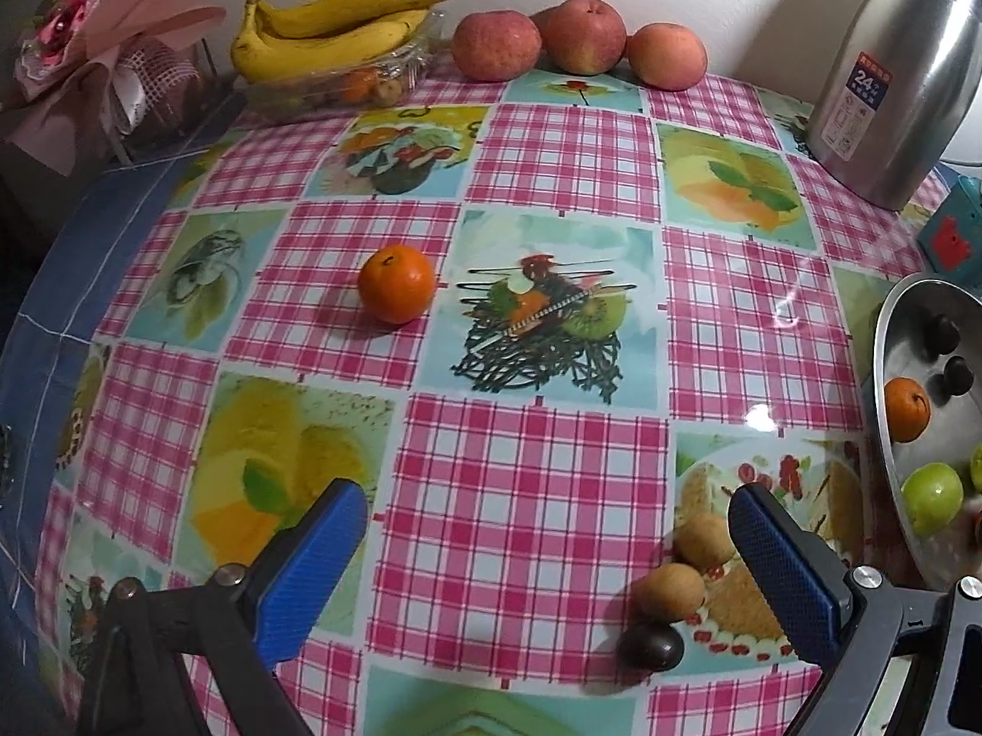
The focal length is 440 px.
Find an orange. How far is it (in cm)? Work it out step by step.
Position in the image: (396, 278)
Edge pixels: (361, 299), (433, 270)
Apparent size = sqrt((433 - 361)^2 + (299 - 270)^2) = 78 px
Real size: about 3.8 cm
Depth = focal length * real size / apparent size = 440 * 3.8 / 78 = 21.4 cm
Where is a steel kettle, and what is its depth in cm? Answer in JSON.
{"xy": [885, 127], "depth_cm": 23.4}
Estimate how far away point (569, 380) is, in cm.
20.8
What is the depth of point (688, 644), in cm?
15.2
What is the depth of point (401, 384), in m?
0.204
